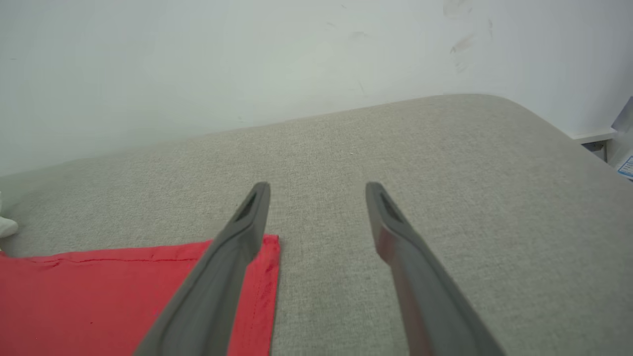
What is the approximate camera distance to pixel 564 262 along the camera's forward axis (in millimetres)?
157

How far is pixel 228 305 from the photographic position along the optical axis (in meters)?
0.063

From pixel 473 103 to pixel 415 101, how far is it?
0.077 meters

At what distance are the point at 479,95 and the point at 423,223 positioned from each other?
0.267 m

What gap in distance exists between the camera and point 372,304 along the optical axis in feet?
0.508

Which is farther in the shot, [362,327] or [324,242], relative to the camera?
[324,242]

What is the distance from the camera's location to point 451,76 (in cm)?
50.0

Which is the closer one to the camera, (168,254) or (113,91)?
(168,254)

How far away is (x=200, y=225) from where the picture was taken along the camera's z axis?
0.223m

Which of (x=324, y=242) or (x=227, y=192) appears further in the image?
(x=227, y=192)

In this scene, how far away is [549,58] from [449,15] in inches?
10.27

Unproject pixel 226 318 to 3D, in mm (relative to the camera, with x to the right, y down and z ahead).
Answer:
(-23, 38, 63)

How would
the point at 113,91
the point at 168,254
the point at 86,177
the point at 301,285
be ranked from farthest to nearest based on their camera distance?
1. the point at 113,91
2. the point at 86,177
3. the point at 168,254
4. the point at 301,285

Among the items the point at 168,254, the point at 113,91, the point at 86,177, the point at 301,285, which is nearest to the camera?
the point at 301,285

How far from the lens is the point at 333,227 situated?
0.201m

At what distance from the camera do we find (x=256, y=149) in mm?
316

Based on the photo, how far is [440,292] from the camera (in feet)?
0.199

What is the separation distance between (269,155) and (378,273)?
189mm

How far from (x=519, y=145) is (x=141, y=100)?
63.1cm

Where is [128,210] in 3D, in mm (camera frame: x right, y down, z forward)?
(-202, 38, 256)

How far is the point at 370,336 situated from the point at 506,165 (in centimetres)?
20.5

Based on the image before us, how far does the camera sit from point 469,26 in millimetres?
442

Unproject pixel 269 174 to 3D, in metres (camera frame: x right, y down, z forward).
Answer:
(-0.051, -0.001, 0.266)
